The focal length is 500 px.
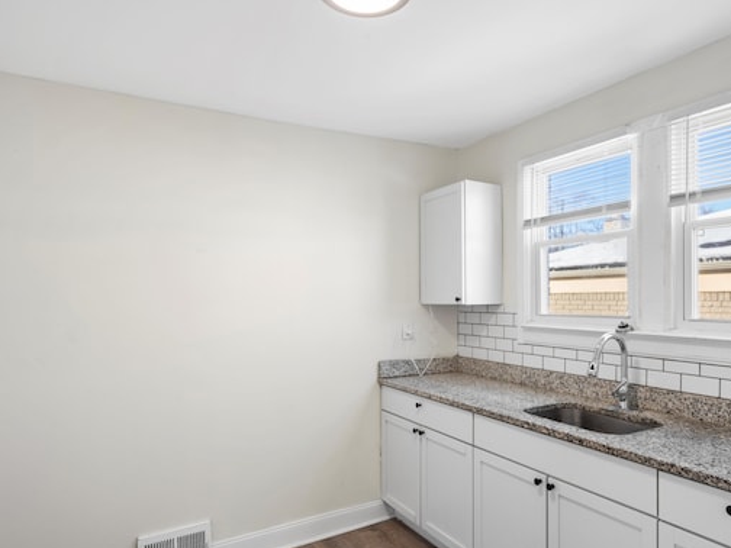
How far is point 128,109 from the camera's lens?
2635mm

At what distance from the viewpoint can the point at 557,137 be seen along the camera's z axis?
2779 millimetres

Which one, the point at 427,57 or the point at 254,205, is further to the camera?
the point at 254,205

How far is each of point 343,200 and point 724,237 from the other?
6.68 ft

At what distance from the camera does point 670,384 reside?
2.14 m

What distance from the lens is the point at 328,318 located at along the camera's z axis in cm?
310

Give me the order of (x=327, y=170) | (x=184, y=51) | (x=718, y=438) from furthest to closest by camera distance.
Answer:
(x=327, y=170), (x=184, y=51), (x=718, y=438)

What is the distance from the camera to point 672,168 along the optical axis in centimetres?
221

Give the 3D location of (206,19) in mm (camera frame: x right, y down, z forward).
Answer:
(-588, -946, 1952)

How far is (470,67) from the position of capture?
7.56 feet

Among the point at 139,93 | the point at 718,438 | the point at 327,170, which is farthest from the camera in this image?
the point at 327,170

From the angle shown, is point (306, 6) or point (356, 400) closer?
point (306, 6)

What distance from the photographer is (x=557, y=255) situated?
289cm

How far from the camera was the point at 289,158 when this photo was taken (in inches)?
119

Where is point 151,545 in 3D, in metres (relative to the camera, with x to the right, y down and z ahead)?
(-1.08, 1.38, 2.52)

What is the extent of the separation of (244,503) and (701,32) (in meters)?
3.14

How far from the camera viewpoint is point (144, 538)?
2.52 metres

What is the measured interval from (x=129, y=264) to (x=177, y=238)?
0.27 metres

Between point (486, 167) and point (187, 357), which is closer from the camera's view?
point (187, 357)

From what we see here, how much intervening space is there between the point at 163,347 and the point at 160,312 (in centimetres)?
18

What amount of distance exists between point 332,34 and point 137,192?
1.30m

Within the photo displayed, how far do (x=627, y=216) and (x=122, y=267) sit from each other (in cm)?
255

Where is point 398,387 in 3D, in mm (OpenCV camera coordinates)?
(203, 700, 3017)
